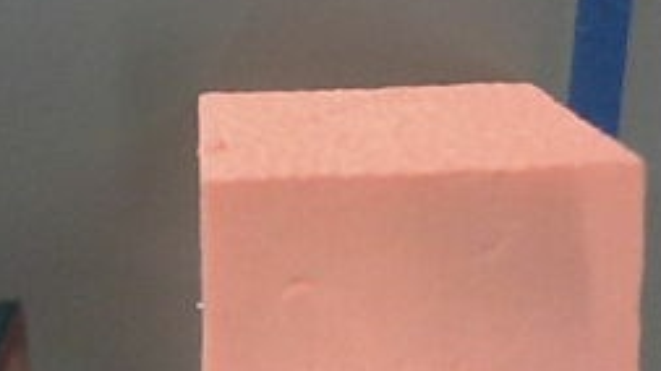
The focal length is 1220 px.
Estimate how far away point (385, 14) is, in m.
0.212
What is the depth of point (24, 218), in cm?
21.2
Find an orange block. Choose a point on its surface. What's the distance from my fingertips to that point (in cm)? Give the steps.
Where the fingertips would meet: at (391, 336), depth ≈ 15.9 cm
Orange block: at (419, 361), depth ≈ 15.9 cm
Forward = object depth − fingertip depth = 15.9 − 15.9 = 0.0 cm
Right of the fingertips ≈ 0.4 cm
Down from the fingertips ≈ 0.3 cm
Total distance = √(forward² + right² + down²) = √(0.0² + 0.4² + 0.3²) = 0.5 cm
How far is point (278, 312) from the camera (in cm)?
15.6
